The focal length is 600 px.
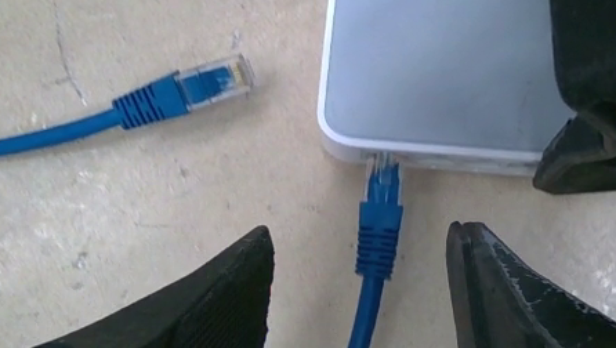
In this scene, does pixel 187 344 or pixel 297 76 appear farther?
pixel 297 76

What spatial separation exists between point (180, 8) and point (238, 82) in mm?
45

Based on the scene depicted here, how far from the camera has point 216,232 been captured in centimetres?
20.8

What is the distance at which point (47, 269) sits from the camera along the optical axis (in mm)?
212

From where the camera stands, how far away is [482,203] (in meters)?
0.201

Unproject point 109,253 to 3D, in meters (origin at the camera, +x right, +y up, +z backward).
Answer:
(-0.064, -0.026, -0.211)

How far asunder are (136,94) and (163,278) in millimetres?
61

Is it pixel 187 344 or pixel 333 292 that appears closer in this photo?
pixel 187 344

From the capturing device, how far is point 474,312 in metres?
0.111

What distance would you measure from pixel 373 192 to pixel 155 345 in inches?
4.32

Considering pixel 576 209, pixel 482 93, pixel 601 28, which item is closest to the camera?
pixel 601 28

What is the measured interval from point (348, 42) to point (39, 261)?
4.92 inches

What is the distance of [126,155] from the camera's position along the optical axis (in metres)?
0.214

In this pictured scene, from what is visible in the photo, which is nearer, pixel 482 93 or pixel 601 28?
pixel 601 28

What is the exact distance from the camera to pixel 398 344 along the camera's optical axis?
0.655ft

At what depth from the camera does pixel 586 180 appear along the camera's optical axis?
15.9 centimetres

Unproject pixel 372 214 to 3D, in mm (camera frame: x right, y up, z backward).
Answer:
(20, -12, -182)

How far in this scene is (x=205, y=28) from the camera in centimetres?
21.6

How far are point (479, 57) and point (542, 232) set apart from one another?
67 mm

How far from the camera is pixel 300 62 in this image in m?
0.211

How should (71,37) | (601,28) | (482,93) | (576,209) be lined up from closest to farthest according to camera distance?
(601,28)
(482,93)
(576,209)
(71,37)

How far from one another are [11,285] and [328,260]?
0.103 meters

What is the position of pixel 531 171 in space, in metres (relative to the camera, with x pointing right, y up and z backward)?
(0.073, 0.000, -0.186)
